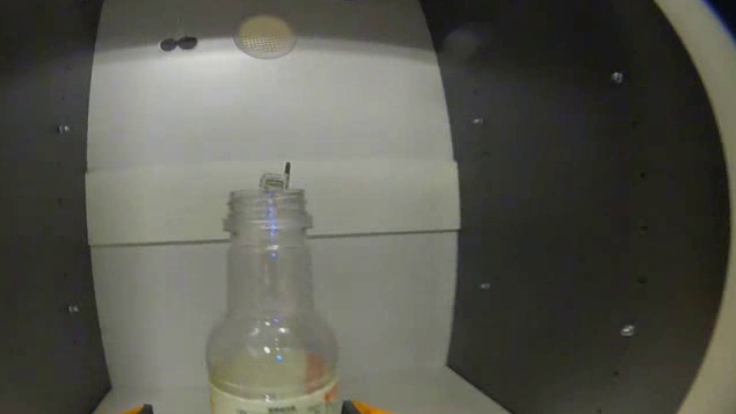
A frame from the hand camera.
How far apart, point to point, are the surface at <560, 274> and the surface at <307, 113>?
0.264 m
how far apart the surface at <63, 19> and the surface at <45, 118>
0.111 m
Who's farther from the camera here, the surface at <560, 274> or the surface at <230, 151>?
the surface at <230, 151>
